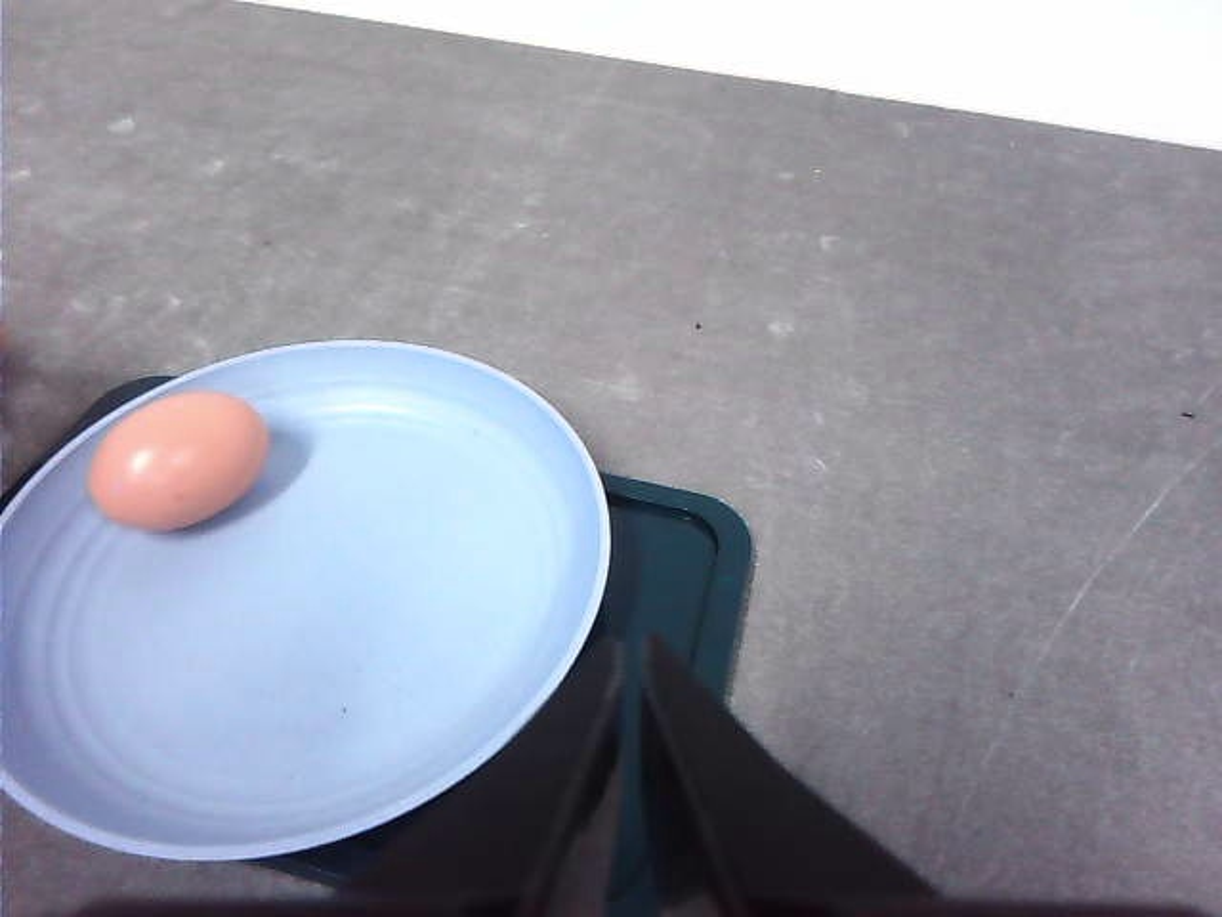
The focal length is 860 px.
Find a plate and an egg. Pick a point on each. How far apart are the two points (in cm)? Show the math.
Plate: pixel (264, 679), depth ≈ 27.3 cm
Egg: pixel (180, 459), depth ≈ 28.7 cm
Difference in the image plane ≈ 7.7 cm
Depth difference = 28.7 - 27.3 = 1.4 cm
Distance = √(difference in the image plane² + depth difference²) = √(7.7² + 1.4²) = 7.8 cm
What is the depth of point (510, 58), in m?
0.615
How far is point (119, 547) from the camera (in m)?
0.301
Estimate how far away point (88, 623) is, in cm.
28.1
